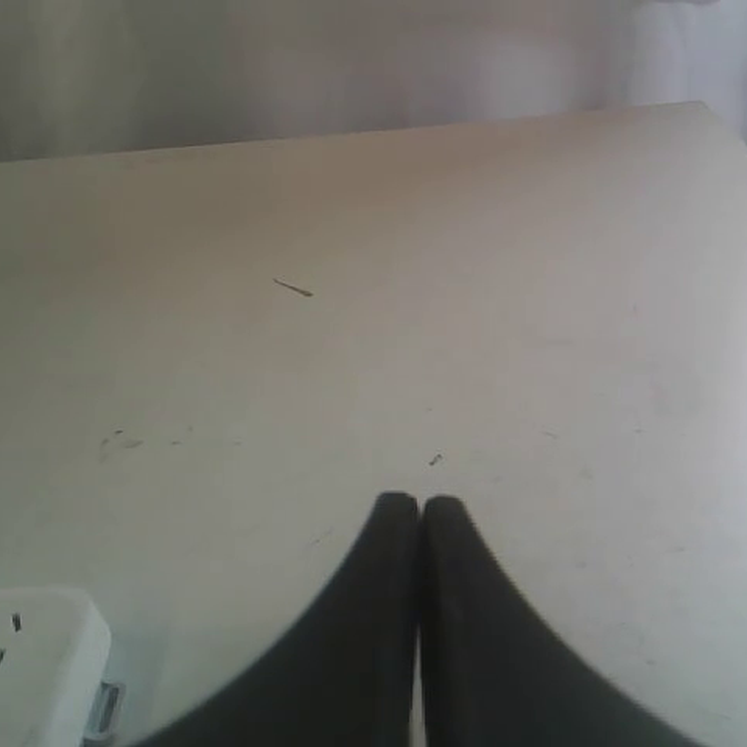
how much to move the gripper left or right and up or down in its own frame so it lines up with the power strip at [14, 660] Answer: 0.130 meters left / 0.113 meters down.
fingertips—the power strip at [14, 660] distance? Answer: Around 0.198 meters.
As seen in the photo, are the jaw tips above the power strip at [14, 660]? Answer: Yes.
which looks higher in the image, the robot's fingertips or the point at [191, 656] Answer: The robot's fingertips.
